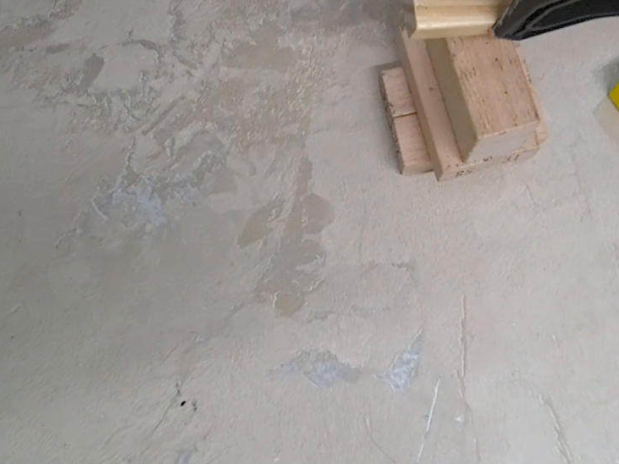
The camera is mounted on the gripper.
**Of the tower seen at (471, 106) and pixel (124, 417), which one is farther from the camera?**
Pixel (124, 417)

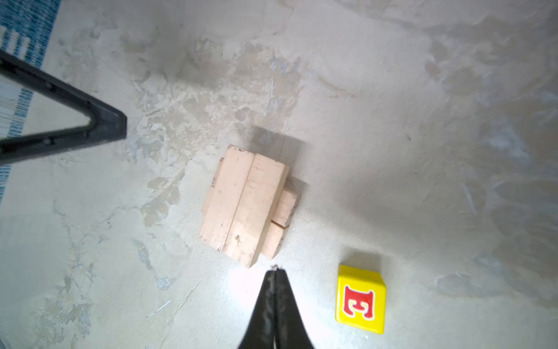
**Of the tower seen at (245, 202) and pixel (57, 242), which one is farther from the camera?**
Pixel (57, 242)

